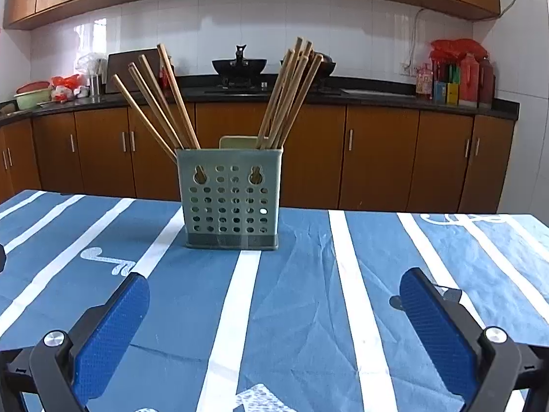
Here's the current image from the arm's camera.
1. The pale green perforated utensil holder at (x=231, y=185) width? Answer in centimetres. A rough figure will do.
12 centimetres
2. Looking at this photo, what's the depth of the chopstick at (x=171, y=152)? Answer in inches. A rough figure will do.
14 inches
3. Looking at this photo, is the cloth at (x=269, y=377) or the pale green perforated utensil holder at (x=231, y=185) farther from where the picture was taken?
the pale green perforated utensil holder
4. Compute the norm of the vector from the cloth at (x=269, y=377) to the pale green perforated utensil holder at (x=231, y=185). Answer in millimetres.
223 millimetres
